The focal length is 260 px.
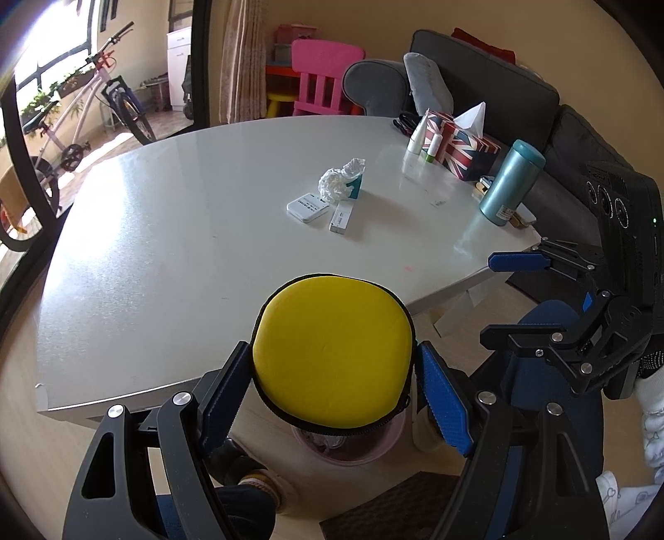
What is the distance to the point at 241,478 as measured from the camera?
374 mm

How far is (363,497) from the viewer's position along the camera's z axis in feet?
1.51

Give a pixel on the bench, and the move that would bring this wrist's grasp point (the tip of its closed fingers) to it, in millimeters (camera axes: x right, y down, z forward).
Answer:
[166,249], offset (-199, -72, 122)

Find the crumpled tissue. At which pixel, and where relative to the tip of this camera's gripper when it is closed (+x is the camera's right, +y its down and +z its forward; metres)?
(338,183), offset (0.005, -0.164, 0.189)

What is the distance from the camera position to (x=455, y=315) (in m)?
0.70

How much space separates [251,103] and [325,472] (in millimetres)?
1666

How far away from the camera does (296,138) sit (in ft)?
1.49

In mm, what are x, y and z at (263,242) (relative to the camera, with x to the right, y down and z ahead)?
(-82, -45, 280)

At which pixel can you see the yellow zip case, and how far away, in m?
(334, 353), 0.102 m

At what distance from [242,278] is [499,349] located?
23.3cm

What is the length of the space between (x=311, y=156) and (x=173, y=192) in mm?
242

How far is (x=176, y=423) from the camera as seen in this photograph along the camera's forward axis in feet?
0.19

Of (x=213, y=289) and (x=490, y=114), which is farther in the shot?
(x=490, y=114)

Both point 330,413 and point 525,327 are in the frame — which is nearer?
point 330,413

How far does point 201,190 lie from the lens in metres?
0.32

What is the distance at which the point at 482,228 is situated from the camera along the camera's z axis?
37.5cm

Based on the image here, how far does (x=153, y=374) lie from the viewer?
6.87 inches

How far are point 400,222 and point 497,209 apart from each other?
203 millimetres

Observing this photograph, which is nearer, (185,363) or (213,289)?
(185,363)

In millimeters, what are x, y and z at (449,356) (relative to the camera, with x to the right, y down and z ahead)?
(360, 235, 726)
